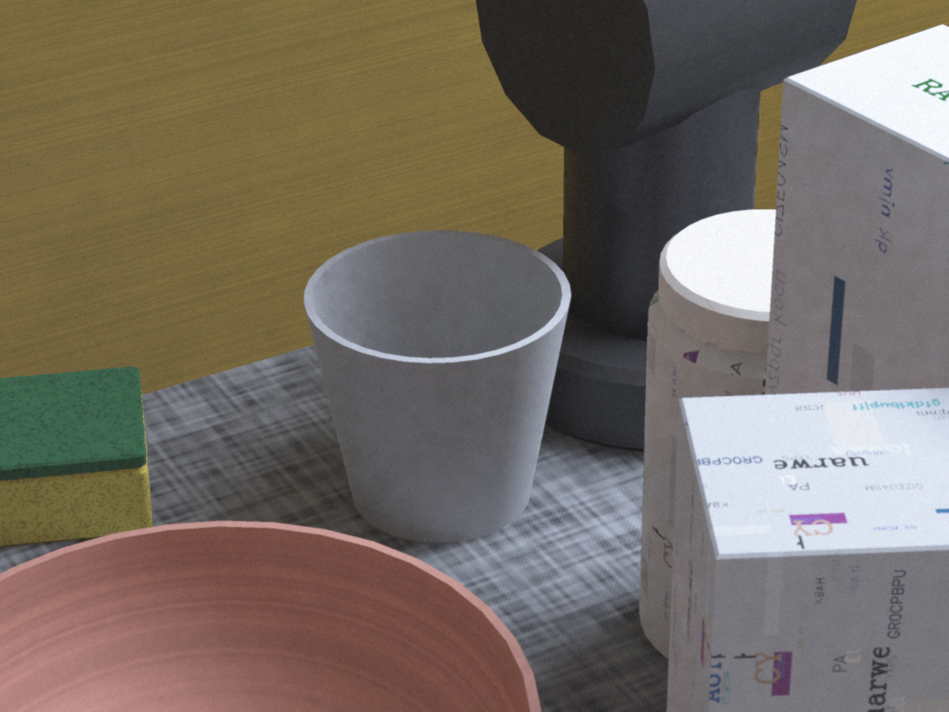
Tell me which of the surface at (244, 123) and the cup at pixel (440, 414) sits nearer to the lens. The cup at pixel (440, 414)
farther from camera: the surface at (309, 706) or the surface at (755, 631)? The surface at (309, 706)
Depth of the surface at (478, 702) from the viewer? Around 72 cm
Estimate depth: the surface at (21, 656). Around 74 cm
How far away from the viewer does the surface at (189, 680) sit? Around 76 cm
